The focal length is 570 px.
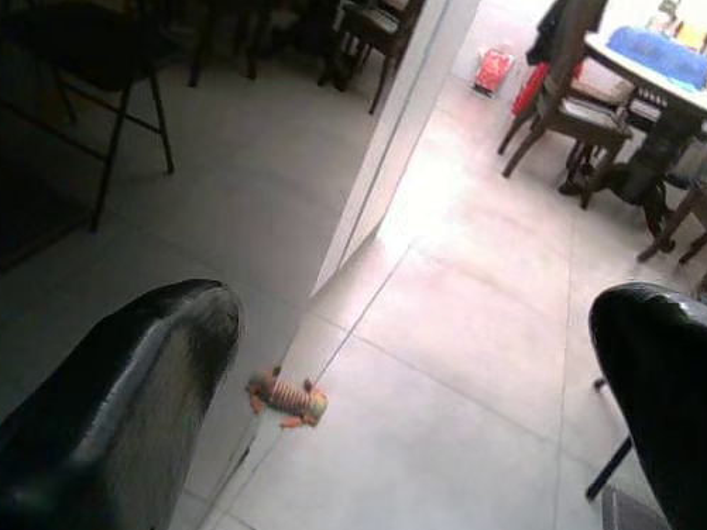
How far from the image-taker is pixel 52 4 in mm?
140

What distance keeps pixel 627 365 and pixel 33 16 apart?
0.150 m

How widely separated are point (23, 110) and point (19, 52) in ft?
0.052

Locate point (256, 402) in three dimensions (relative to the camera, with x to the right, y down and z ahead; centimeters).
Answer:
(-15.7, 22.2, 92.7)

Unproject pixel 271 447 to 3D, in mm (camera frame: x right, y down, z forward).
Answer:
(-150, 337, 1059)

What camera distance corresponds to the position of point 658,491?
0.273 ft

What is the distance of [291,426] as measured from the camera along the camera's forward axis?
111.9 cm

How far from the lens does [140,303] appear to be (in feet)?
0.255

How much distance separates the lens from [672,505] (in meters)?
0.080

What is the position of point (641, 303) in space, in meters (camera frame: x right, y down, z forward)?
(0.045, 0.006, 0.088)

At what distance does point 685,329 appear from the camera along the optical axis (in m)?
0.077

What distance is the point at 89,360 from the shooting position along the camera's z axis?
0.218ft

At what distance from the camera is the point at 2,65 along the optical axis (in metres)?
0.135

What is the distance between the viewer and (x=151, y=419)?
6.8cm
